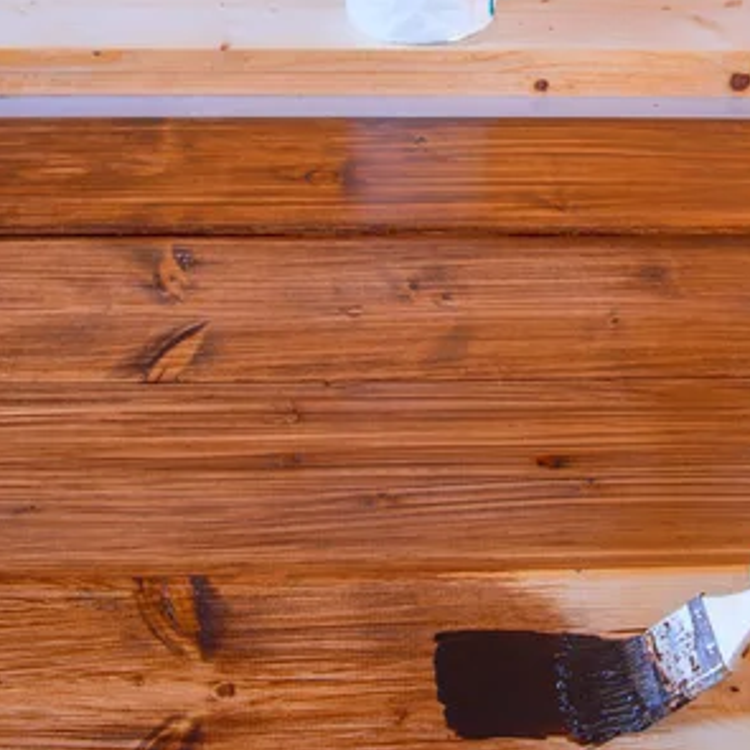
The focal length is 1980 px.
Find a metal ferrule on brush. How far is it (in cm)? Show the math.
Location: (687, 652)
Endpoints: (685, 702), (687, 603)
Apparent size = √((687 − 685)² + (702 − 603)²) = 99 px
True size ≈ 4.1 cm
Distance = focal length × true size ÷ apparent size = 1980 × 4.1 ÷ 99 = 82.0 cm
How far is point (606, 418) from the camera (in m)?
0.928
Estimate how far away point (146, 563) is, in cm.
85.1
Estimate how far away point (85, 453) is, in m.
0.892
